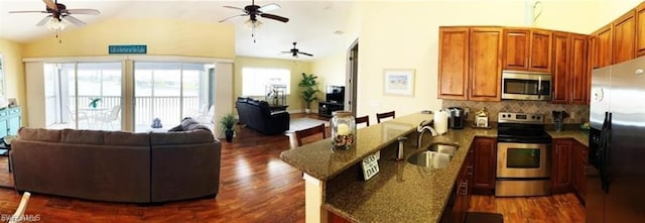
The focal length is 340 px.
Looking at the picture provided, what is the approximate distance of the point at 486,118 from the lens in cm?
428

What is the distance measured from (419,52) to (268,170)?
2.76 meters

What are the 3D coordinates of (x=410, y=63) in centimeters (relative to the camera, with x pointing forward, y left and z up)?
(485, -125, 69)

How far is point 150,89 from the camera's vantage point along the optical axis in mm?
7816

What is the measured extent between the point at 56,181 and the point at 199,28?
432 cm

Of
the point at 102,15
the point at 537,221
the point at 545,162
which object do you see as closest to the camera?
the point at 537,221

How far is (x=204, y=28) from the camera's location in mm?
7250

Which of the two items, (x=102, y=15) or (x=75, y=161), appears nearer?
(x=75, y=161)

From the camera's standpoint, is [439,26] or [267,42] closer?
[439,26]

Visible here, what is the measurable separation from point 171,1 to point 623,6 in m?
6.42

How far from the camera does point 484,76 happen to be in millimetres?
4070

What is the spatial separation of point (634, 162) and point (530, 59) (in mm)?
2071

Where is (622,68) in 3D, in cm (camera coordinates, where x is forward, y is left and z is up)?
(241, -212, 31)

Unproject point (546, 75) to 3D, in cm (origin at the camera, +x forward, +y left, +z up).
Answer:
(406, -266, 43)

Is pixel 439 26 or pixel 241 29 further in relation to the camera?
pixel 241 29

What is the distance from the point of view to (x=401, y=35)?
4875 millimetres

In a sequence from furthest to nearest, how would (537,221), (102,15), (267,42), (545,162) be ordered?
(267,42) > (102,15) > (545,162) > (537,221)

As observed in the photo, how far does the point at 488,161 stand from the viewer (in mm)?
3857

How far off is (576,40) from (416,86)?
1.94 m

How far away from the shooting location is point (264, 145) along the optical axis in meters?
6.93

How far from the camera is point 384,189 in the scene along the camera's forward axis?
1736mm

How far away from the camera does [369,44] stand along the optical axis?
201 inches

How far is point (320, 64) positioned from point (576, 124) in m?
9.60
